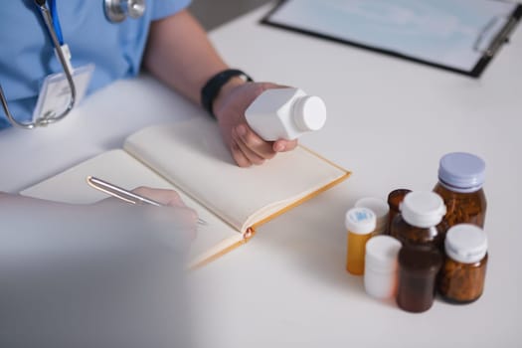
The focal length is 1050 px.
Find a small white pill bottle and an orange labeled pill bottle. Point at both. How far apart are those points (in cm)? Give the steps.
Small white pill bottle: at (285, 113), depth ≈ 98.5 cm
Orange labeled pill bottle: at (358, 237), depth ≈ 92.8 cm
Difference in the image plane ≈ 12.9 cm
Depth difference = 98.5 - 92.8 = 5.7 cm
Straight-line distance = √(difference in the image plane² + depth difference²) = √(12.9² + 5.7²) = 14.1 cm
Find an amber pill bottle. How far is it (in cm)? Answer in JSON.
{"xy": [462, 189], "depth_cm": 89.8}
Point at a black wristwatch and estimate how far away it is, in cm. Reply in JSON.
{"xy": [217, 86], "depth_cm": 116.7}
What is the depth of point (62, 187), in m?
1.044
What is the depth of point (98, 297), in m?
0.642
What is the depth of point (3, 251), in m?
0.631
